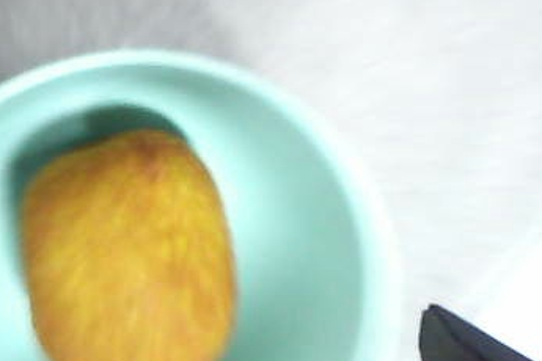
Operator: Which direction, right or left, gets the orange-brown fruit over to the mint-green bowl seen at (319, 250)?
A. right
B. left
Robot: A
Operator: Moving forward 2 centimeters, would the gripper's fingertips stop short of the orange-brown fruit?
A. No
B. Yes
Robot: B
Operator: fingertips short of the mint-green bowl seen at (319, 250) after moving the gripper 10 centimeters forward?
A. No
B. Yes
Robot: A
